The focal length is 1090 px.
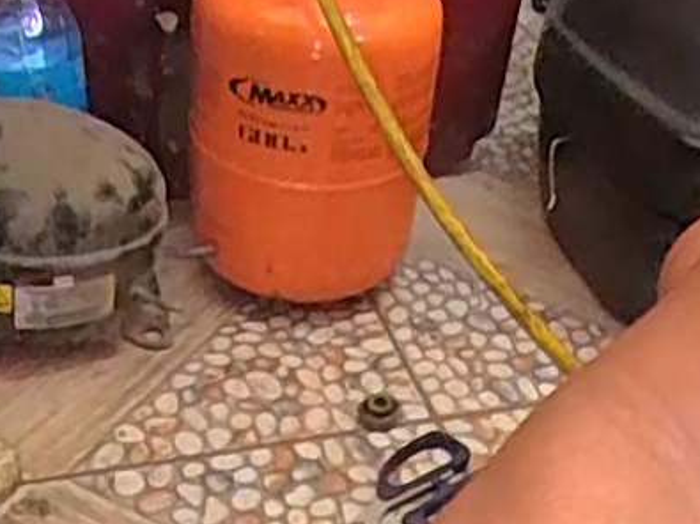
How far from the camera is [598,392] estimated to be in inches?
11.99

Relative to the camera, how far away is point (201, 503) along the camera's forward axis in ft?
2.36

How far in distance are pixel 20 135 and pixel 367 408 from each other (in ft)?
1.02

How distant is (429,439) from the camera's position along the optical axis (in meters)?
0.78

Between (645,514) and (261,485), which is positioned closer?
(645,514)

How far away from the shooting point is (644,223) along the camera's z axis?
3.087ft

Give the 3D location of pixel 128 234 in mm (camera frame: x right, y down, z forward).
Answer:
(-153, -19, 759)

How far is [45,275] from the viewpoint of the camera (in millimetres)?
734

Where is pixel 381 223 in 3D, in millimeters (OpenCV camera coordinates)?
(25, -30, 863)

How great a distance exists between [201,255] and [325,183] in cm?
11.4

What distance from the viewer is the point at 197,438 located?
76.6cm

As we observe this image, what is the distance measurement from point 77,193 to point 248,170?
12.4cm

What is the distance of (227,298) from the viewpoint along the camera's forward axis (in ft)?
2.91

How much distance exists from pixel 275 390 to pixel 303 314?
0.09 m

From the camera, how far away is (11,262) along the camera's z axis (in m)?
0.72

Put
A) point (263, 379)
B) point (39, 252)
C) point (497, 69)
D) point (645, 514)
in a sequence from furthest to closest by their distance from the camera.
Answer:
point (497, 69) > point (263, 379) > point (39, 252) > point (645, 514)

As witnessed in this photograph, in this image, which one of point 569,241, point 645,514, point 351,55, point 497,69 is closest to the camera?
point 645,514

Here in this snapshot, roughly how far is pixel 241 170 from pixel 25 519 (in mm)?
274

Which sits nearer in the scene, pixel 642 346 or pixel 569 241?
pixel 642 346

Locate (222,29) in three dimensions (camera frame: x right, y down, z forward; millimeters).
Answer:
(-87, -158, 736)

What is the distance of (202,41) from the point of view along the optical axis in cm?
74.2

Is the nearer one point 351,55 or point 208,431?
point 351,55

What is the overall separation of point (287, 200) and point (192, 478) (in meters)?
0.20
